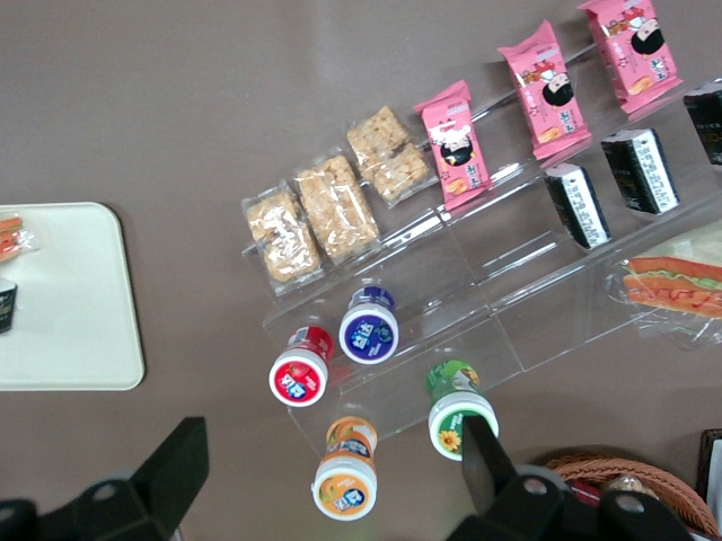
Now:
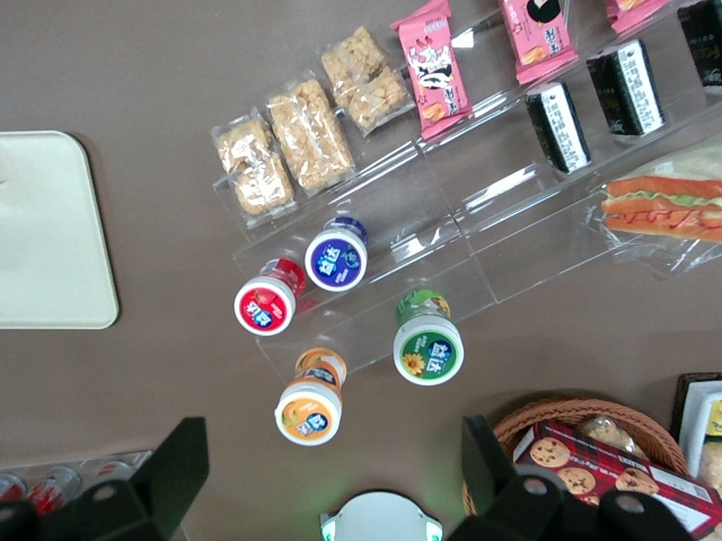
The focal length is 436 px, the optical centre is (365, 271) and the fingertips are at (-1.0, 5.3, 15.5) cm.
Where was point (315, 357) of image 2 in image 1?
[347, 427]
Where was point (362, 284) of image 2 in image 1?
[394, 356]
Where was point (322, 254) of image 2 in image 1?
[355, 329]
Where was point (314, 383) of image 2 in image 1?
[350, 458]
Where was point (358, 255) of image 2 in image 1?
[390, 330]
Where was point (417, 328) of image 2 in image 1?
[453, 406]
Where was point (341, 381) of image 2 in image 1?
[373, 450]
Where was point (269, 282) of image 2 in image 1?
[303, 355]
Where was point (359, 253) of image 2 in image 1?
[391, 327]
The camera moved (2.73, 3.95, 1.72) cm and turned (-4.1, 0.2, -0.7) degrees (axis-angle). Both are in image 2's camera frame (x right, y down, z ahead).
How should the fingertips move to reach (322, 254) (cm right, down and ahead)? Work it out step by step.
Match in image 1: (355, 329)
Lens distortion: small
With the camera's turn undone = (355, 329) rotated by (4.1, -0.2, 0.7) degrees = (353, 297)
Parallax in y = 297 - 254 = 43 px
Pixels from centre = 297 - 271 = 26 px
Depth = (focal length · move down - pixels from centre · move ahead) / parallax = (436 · 3.95 - 26 · 1.72) / 43 = (1722.2 - 44.72) / 43 = 1677.48 / 43 = 39.0 cm
Right of the camera = (x - centre x) · depth / focal length = (322 - 365) · 39.0 / 436 = -3.8 cm
Down from the camera = (y - centre y) · depth / focal length = (254 - 271) · 39.0 / 436 = -1.5 cm
From the fingertips = (right, down, depth) - fingertips = (-3.8, -1.5, 39.0) - (-1.0, 5.3, 15.5) = (-2.8, -6.8, 23.5) cm
Between the fingers? no
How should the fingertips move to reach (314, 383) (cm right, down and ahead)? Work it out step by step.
Match in image 1: (350, 458)
Lens distortion: small
With the camera's turn undone = (350, 458) rotated by (4.1, -0.2, 0.7) degrees = (347, 422)
Parallax in y = 422 - 383 = 39 px
Pixels from centre = 422 - 271 = 151 px
Depth = (focal length · move down - pixels from centre · move ahead) / parallax = (436 · 3.95 - 151 · 1.72) / 39 = (1722.2 - 259.72) / 39 = 1462.48 / 39 = 37.5 cm
Right of the camera ≈ -4.5 cm
Down from the camera ≈ 9.7 cm
From the fingertips = (right, down, depth) - fingertips = (-4.5, 9.7, 37.5) - (-1.0, 5.3, 15.5) = (-3.5, 4.4, 22.0) cm
Between the fingers? no
